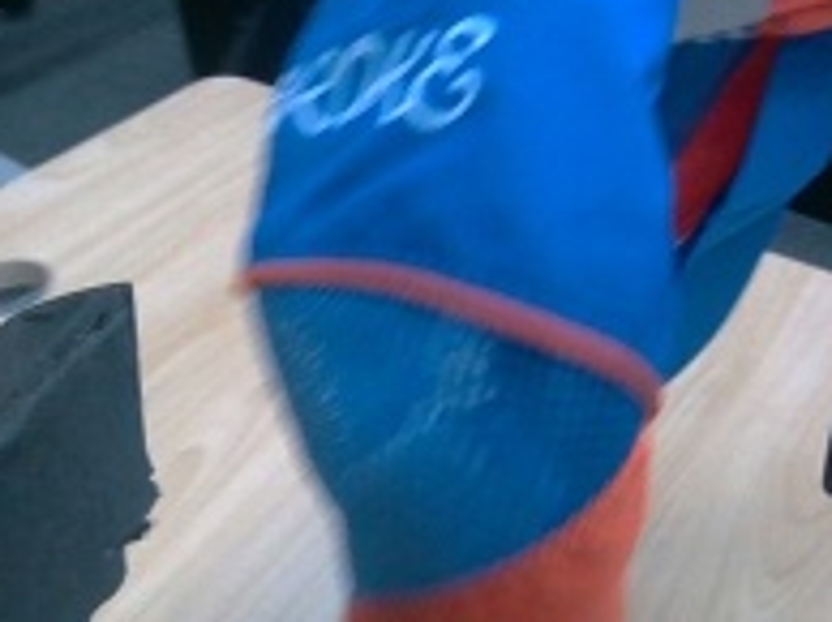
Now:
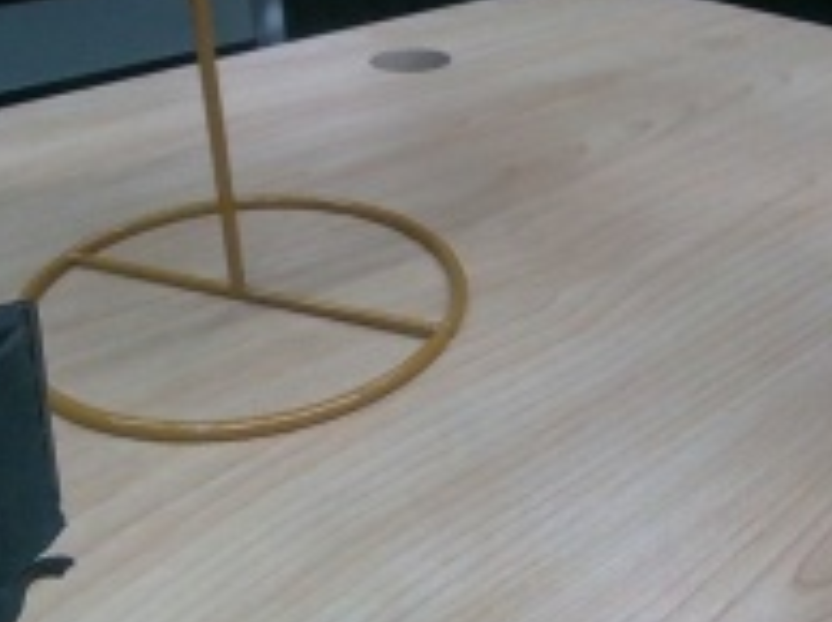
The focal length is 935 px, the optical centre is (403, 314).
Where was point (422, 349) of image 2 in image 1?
out of view
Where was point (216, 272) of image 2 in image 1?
out of view
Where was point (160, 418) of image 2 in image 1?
out of view
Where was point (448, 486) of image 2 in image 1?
out of view
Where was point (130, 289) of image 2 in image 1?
out of view
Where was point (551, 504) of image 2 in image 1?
out of view
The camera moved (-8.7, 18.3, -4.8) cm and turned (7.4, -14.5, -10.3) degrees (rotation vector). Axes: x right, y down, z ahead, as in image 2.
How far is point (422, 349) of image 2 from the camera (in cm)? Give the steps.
Match in image 1: out of view, so can't triangulate
Estimated depth: about 29.8 cm
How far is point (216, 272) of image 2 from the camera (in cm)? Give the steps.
Match in image 1: out of view, so can't triangulate
Estimated depth: about 35.1 cm
